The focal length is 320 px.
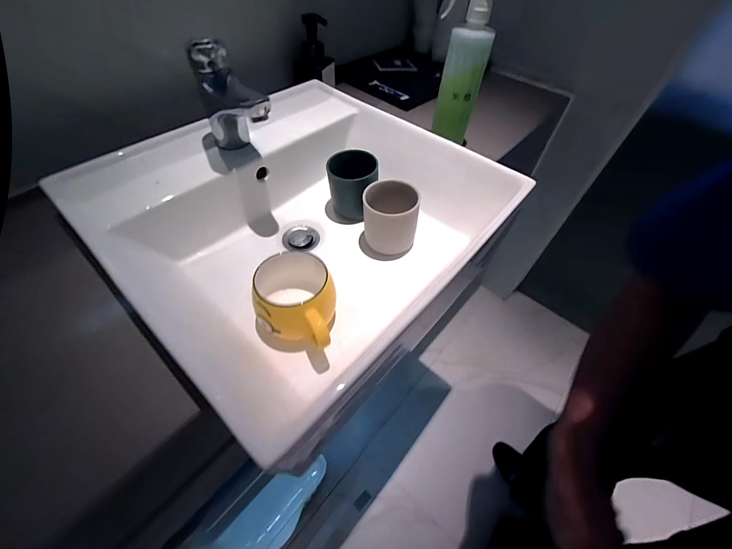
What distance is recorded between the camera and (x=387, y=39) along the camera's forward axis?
93.4 cm

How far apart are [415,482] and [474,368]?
45.4 centimetres

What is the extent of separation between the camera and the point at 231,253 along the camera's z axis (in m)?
0.49

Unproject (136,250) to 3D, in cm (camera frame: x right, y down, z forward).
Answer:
(-29.3, -3.0, 40.3)

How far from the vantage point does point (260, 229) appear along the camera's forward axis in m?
0.54

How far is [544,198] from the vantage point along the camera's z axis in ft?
3.30

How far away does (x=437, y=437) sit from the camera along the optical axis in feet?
3.47

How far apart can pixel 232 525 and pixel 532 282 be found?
133.9 cm

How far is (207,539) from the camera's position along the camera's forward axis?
0.84 metres

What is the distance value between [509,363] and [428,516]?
0.61 m

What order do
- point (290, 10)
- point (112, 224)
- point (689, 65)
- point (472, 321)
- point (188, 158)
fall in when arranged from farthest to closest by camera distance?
point (472, 321)
point (689, 65)
point (290, 10)
point (188, 158)
point (112, 224)

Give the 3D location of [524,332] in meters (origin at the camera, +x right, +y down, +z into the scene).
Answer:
(0.648, 0.237, 1.295)

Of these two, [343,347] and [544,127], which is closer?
[343,347]

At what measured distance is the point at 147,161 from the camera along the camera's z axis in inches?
17.70

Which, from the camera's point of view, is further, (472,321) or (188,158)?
(472,321)

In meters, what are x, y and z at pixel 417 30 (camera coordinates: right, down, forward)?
(0.155, -0.739, 0.957)

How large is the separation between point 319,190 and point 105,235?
326 mm

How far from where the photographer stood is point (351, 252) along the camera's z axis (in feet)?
1.71

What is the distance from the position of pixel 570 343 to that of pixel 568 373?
13.4cm

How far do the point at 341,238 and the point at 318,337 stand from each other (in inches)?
9.32

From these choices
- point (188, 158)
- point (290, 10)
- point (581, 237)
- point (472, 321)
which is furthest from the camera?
point (472, 321)

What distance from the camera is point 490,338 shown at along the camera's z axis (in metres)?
1.26

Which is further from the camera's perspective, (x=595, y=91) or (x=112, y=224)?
(x=595, y=91)
